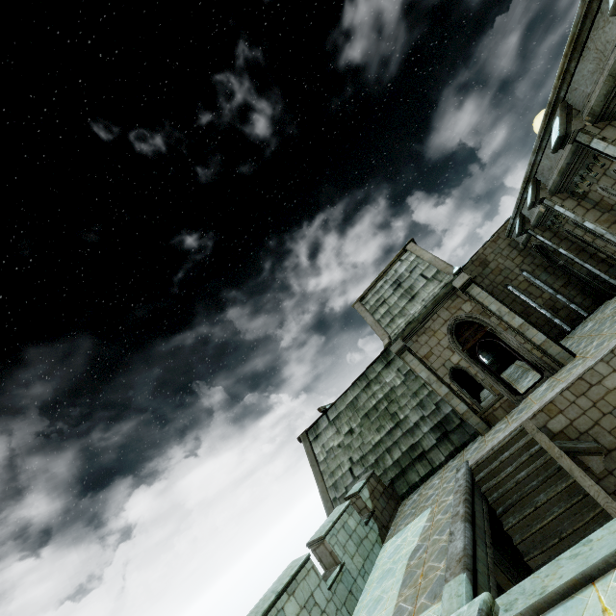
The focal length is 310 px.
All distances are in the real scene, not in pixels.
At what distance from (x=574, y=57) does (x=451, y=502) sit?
428 inches

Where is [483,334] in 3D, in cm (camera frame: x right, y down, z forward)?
(704, 106, 1234)

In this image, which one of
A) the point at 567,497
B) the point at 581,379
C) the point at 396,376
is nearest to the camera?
the point at 567,497

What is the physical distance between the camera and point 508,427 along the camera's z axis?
10188mm

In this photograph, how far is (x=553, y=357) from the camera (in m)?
11.1

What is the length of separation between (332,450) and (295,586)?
10166 mm

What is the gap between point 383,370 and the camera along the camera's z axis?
1716cm

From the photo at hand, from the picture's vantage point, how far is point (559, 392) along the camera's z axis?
9.19 metres

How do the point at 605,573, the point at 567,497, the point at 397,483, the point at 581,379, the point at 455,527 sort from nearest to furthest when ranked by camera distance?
1. the point at 605,573
2. the point at 455,527
3. the point at 567,497
4. the point at 581,379
5. the point at 397,483

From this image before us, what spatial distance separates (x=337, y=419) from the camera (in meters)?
18.0

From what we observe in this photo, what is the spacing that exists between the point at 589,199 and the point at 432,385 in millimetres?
8163

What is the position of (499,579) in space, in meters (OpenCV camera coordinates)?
(4.01, 5.70, 6.46)

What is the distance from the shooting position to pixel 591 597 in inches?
130

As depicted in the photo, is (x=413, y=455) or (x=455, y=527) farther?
(x=413, y=455)

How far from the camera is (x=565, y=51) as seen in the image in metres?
6.10

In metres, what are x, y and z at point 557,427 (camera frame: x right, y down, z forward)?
(7.40, 3.55, 9.12)

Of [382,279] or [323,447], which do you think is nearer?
[382,279]

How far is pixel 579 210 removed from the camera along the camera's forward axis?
389 inches

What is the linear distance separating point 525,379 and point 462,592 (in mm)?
11862

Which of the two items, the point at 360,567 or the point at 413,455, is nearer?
the point at 360,567

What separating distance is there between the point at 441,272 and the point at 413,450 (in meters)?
8.13

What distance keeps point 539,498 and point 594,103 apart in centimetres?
950

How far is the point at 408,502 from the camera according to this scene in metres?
12.3
